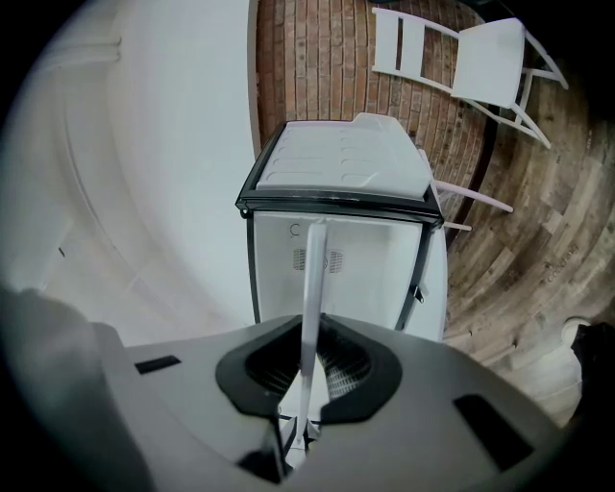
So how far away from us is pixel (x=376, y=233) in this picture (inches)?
About 19.4 inches.
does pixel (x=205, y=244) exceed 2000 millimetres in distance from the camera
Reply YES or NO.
NO
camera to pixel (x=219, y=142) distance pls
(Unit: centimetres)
The depth is 63.2 centimetres.
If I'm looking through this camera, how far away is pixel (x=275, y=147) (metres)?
Close to 0.377 metres.
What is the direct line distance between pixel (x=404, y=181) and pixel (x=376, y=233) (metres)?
My estimate is 0.267 metres.
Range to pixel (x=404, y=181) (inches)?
Roughly 9.6 inches.
